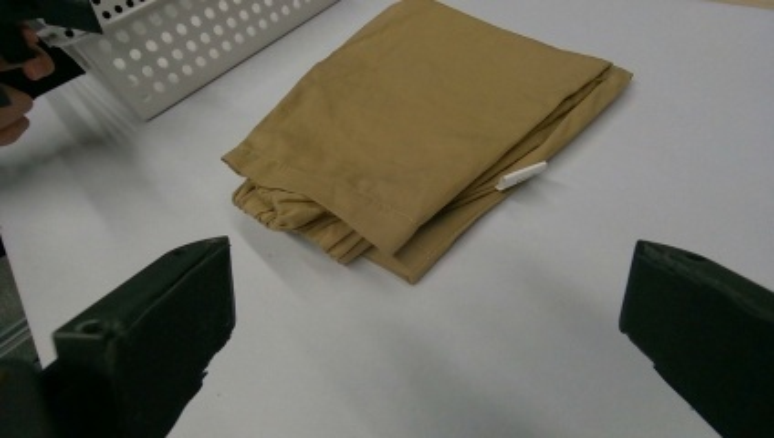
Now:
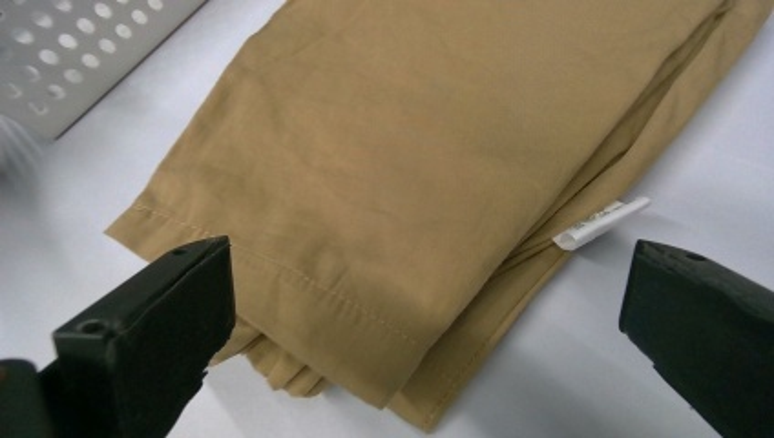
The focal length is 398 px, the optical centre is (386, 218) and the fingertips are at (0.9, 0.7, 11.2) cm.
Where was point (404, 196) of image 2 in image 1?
[410, 156]
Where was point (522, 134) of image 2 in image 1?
[482, 129]
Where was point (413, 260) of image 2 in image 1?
[413, 183]
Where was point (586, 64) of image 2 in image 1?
[522, 98]
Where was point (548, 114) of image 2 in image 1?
[497, 120]
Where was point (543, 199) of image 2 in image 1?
[489, 158]
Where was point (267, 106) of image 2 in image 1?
[325, 104]
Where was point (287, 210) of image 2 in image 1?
[336, 160]
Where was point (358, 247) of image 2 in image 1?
[382, 177]
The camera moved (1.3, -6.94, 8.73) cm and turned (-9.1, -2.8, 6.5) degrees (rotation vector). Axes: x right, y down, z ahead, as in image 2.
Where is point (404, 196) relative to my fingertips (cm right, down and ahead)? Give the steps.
In image 1: (410, 156)
Lens distortion: small
With the camera's turn undone = (410, 156) rotated by (9.1, 2.8, -6.5) degrees = (420, 85)
Disparity in y = 85 - 196 = -111 px
Pixels from centre = 85 - 218 = -133 px
Depth = (focal length * move down - pixels from centre * move ahead) / disparity = (398 * (-6.94) - (-133) * 8.73) / (-111) = (-2762.12 - (-1161.09)) / (-111) = -1601.03 / (-111) = 14.4 cm
Right of the camera = (x - centre x) * depth / focal length = (404 - 386) * 14.4 / 398 = 0.7 cm
Down from the camera = (y - centre y) * depth / focal length = (196 - 218) * 14.4 / 398 = -0.8 cm
Offset = (right, down, depth) - fingertips = (0.7, -0.8, 14.4) - (0.9, 0.7, 11.2) = (-0.2, -1.5, 3.2) cm
Between the fingers? no
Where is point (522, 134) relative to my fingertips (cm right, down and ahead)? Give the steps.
In image 1: (482, 129)
Lens distortion: small
With the camera's turn undone = (482, 129) rotated by (9.1, 2.8, -6.5) degrees = (493, 46)
Disparity in y = 46 - 134 = -88 px
Pixels from centre = 46 - 218 = -172 px
Depth = (focal length * move down - pixels from centre * move ahead) / disparity = (398 * (-6.94) - (-172) * 8.73) / (-88) = (-2762.12 - (-1501.56)) / (-88) = -1260.56 / (-88) = 14.3 cm
Right of the camera = (x - centre x) * depth / focal length = (522 - 386) * 14.3 / 398 = 4.9 cm
Down from the camera = (y - centre y) * depth / focal length = (134 - 218) * 14.3 / 398 = -3.0 cm
Offset = (right, down, depth) - fingertips = (4.9, -3.0, 14.3) - (0.9, 0.7, 11.2) = (4.0, -3.7, 3.1) cm
Between the fingers? no
